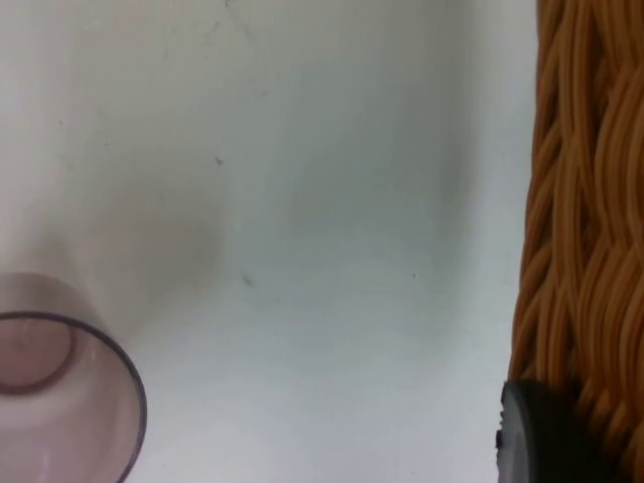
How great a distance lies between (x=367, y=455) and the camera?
1.140 feet

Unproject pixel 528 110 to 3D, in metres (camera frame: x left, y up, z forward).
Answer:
(-0.118, 0.083, 0.362)

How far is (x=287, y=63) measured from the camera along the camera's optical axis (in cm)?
29.8

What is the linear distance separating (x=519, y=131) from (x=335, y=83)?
12.1 centimetres

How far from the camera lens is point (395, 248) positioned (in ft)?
1.104

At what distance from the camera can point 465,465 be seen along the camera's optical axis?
1.244ft

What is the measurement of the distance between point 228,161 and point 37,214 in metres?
0.085

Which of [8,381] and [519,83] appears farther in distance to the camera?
[519,83]

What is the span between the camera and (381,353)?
34.2cm

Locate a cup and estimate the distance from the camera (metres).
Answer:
(56,381), 0.271 metres

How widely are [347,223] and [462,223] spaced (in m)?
0.074

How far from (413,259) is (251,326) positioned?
98 mm

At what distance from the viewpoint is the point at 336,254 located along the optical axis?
322 mm

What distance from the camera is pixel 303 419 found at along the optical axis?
327 millimetres

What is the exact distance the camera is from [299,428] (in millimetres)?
326

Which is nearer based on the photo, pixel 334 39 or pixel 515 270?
pixel 334 39

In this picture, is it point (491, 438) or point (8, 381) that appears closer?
point (8, 381)

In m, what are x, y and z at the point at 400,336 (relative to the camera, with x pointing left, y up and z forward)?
(-0.042, -0.047, 0.346)
